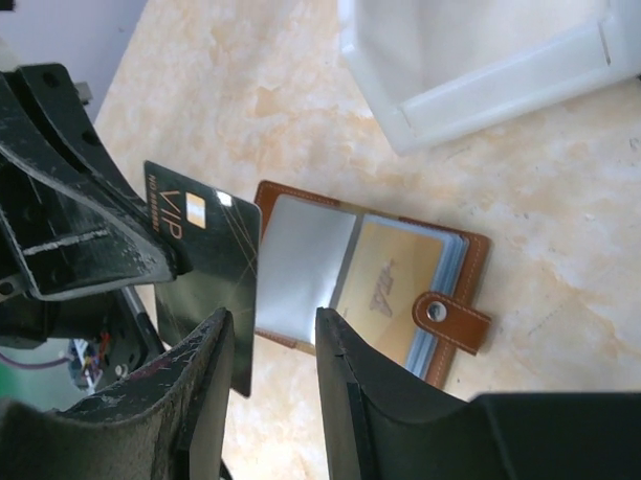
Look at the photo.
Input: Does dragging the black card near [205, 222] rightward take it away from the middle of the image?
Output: no
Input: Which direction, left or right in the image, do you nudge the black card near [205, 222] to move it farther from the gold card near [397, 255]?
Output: left
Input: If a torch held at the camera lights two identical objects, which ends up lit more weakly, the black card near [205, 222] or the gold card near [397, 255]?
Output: the gold card
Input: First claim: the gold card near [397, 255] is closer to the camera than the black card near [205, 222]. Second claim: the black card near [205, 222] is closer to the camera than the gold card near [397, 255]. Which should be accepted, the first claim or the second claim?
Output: the second claim
